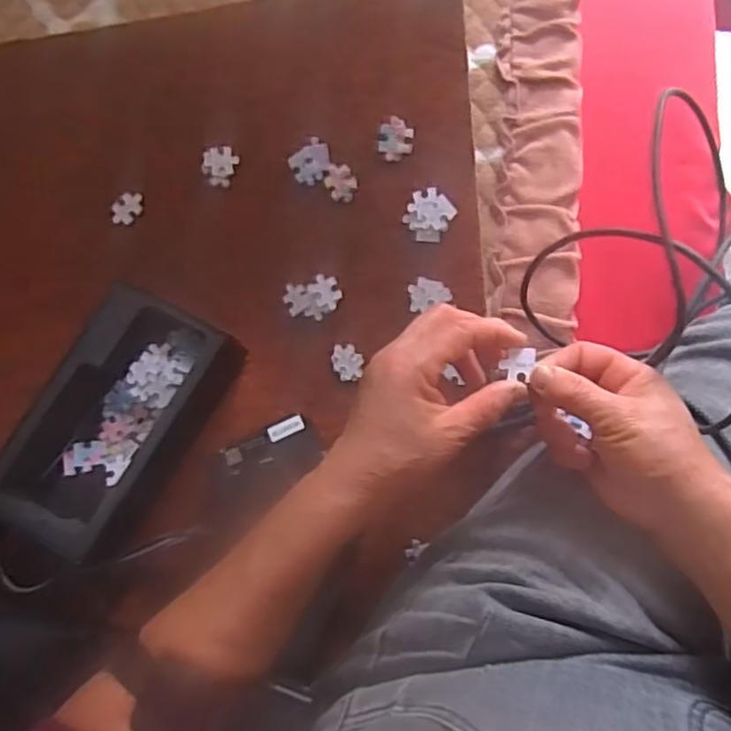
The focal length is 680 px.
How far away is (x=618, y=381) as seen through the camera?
1.277ft

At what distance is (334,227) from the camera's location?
1.693 ft

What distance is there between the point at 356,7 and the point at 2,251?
0.335 m

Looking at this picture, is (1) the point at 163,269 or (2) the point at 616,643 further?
(1) the point at 163,269

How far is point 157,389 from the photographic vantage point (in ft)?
1.690

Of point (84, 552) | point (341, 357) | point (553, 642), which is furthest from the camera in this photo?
point (341, 357)

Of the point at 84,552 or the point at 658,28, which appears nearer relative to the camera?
the point at 84,552

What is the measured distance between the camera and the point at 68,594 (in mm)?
488

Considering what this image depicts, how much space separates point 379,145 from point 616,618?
354 millimetres

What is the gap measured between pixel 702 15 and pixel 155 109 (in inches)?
17.27

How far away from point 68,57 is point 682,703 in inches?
24.10

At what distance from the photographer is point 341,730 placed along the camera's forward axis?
37.6 centimetres

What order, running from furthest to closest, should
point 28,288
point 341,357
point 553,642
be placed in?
point 28,288
point 341,357
point 553,642

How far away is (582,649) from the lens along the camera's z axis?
1.183 feet

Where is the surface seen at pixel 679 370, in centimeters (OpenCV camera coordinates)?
(21.3, 0.4, 43.8)

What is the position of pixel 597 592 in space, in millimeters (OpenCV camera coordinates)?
(132, 129, 368)

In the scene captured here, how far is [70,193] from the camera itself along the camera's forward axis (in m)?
0.561

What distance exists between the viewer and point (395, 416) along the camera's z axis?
366 mm

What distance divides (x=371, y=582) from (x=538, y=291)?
248mm

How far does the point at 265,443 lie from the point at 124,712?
19.1 centimetres

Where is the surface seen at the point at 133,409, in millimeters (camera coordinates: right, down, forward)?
(-169, 34, 524)

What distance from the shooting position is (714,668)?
0.372m
